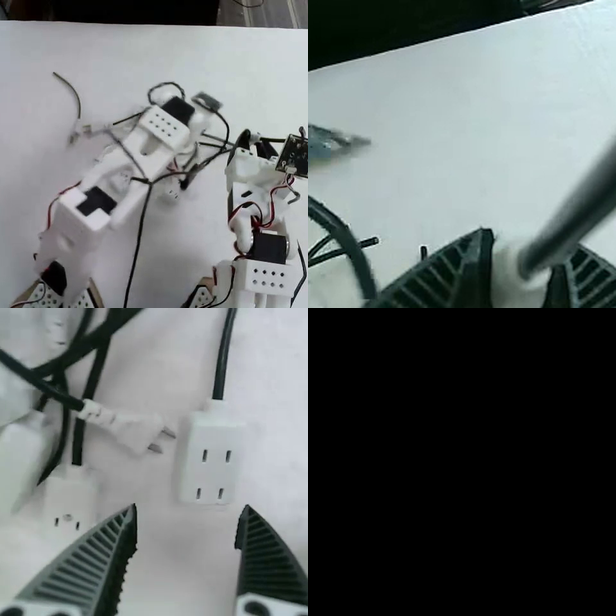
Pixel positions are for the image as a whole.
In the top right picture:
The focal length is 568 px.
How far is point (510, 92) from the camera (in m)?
0.41
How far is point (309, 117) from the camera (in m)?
0.43
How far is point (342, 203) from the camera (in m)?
0.36
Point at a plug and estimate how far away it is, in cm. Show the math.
Position in the image: (507, 291)
Opposite edges: (490, 289), (545, 297)
Size in the image = √((545 - 490)² + (297 - 289)²) = 56 px
Real size ≈ 1.2 cm
Distance = focal length · real size / size in the image = 568 · 1.2 / 56 = 12.2 cm
